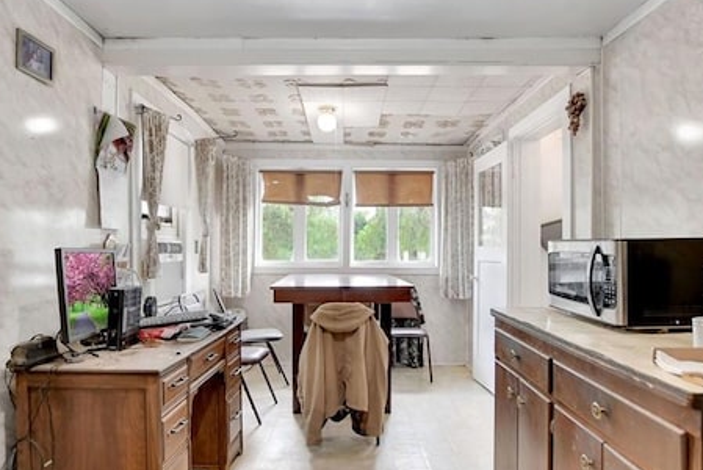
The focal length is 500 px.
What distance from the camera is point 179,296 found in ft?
13.2

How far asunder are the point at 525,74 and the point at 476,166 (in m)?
2.01

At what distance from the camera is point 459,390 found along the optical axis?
4.51 metres

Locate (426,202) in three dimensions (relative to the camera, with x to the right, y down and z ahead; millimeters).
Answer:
(840, -350, 5643)

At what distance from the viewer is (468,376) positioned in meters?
5.02

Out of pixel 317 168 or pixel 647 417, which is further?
pixel 317 168

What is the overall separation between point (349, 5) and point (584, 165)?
1.57 metres

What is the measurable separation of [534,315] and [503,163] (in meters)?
2.20

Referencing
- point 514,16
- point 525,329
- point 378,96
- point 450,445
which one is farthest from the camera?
point 378,96

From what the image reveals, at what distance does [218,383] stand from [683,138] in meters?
2.48

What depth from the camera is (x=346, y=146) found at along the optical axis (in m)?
5.53

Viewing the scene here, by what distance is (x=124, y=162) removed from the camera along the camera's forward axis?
2.89m

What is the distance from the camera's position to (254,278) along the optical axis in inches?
217

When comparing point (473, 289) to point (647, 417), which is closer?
point (647, 417)

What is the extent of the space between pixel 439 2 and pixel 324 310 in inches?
71.3

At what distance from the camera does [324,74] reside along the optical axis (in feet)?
9.48

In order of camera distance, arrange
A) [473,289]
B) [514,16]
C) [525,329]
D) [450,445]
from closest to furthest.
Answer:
[525,329], [514,16], [450,445], [473,289]

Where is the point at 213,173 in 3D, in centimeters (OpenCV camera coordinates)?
(-135, -60, 496)

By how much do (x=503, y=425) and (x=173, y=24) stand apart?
8.42 ft

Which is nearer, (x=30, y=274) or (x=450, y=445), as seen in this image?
(x=30, y=274)

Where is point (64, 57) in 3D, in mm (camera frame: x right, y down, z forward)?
(-1356, -836, 2423)

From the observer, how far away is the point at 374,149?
5.56m

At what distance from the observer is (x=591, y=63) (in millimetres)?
2787
